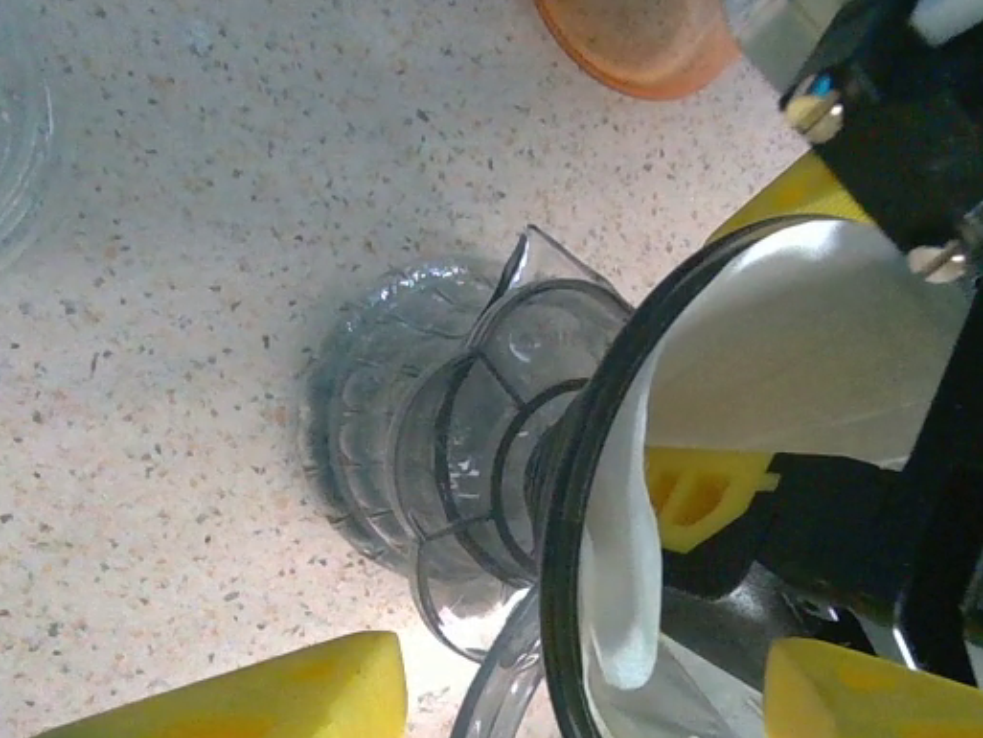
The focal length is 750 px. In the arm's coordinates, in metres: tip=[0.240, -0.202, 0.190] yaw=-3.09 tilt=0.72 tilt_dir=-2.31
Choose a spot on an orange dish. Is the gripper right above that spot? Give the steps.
Orange dish: pixel (631, 22)
Spot straight below the gripper: (573, 670)
Offset right in the picture ≈ 0.126 m
Offset up in the picture ≈ 0.193 m
Picture right, in the arm's axes = (cos(yaw), sin(yaw)) = (cos(-3.09), sin(-3.09)) = (-0.999, -0.052)
Picture up, in the arm's axes = (-sin(yaw), cos(yaw)) = (0.052, -0.999)
Move = offset right × picture right + offset up × picture up = 0.126 × (-0.999, -0.052) + 0.193 × (0.052, -0.999) = (-0.116, -0.199) m
Goal = tip + move = (0.240, -0.202) + (-0.116, -0.199) = (0.124, -0.401) m
Length of the move = √((-0.116)² + (-0.199)²) = 0.230 m
Lined up (within 0.02 m)? 0.230 ≥ 0.02, so no
